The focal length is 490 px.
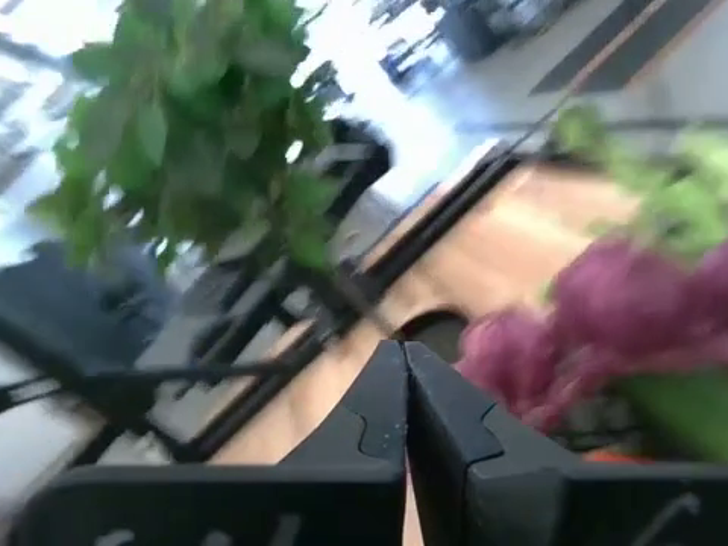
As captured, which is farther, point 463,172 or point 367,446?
point 463,172

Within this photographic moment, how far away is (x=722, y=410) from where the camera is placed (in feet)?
0.737

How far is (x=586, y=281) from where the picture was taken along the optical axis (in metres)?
0.219

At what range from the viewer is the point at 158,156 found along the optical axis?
0.275m

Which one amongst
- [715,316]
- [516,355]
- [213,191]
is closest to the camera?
[715,316]

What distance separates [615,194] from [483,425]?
59.5 cm

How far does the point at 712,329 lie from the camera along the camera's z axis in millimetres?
204

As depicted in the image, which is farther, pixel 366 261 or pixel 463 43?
pixel 463 43

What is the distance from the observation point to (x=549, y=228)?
0.616m

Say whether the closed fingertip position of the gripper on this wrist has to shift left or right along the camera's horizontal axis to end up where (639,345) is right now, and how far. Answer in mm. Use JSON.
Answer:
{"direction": "right", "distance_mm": 109}

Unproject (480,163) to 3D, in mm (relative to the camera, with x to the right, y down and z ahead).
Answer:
(204, -193, 862)

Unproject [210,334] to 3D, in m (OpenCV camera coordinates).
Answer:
(-0.294, 0.117, 0.932)

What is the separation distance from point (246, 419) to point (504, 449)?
782 mm

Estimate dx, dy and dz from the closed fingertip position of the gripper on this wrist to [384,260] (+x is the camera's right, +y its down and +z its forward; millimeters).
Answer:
(25, -41, 721)

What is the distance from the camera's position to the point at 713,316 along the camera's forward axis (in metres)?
0.201

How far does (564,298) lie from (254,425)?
2.082 feet

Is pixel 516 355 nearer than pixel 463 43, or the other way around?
pixel 516 355

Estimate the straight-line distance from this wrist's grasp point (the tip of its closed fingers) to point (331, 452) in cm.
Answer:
5.2

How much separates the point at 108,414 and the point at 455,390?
0.749 meters

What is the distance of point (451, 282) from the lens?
2.228 ft

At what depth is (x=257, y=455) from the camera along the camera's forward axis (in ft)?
2.242

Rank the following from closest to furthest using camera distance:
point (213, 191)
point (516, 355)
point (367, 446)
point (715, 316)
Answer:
point (367, 446) < point (715, 316) < point (516, 355) < point (213, 191)

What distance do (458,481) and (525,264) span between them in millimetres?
559

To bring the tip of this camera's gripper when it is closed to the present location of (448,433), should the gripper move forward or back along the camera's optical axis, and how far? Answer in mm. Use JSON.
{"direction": "back", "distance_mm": 39}

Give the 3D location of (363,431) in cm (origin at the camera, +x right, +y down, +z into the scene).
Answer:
(0.0, 2.1, 6.4)

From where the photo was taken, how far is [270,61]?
278 millimetres

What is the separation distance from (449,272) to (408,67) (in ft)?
13.414
